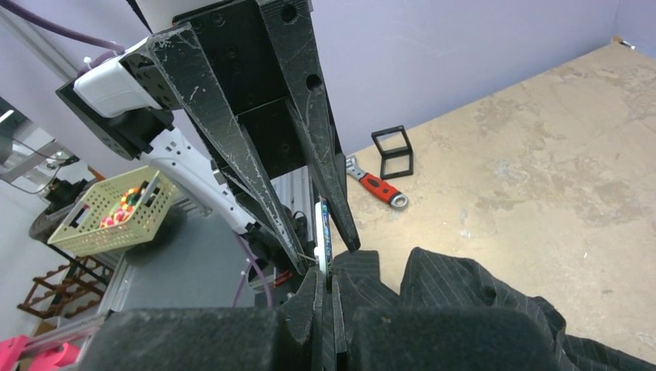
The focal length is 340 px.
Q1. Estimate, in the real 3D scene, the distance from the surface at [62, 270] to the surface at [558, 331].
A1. 319.0 cm

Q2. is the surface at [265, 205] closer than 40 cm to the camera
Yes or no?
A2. Yes

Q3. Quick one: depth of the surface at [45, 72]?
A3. 76.2 cm

